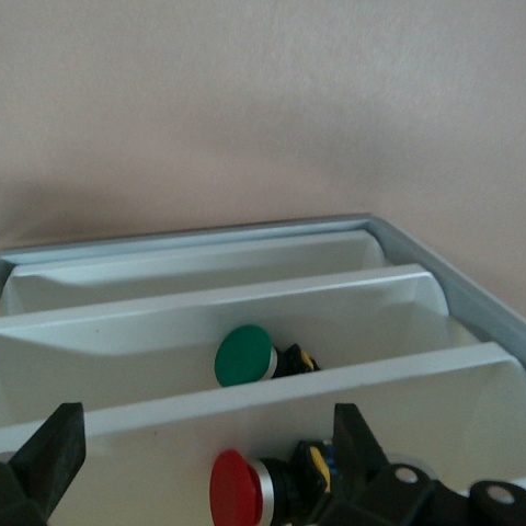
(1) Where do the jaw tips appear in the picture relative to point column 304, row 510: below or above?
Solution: Above.
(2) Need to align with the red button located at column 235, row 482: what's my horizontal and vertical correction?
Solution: 1.0 centimetres to the right, 3.1 centimetres down.
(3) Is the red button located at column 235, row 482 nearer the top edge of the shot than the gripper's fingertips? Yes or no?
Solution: No.
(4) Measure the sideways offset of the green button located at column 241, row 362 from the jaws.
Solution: 1.3 centimetres to the right.
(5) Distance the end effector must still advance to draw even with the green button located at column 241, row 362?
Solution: Approximately 6.8 centimetres.
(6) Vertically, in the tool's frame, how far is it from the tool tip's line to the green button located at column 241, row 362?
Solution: 0.5 centimetres up.
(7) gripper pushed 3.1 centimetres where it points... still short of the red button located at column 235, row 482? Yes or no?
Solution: No.
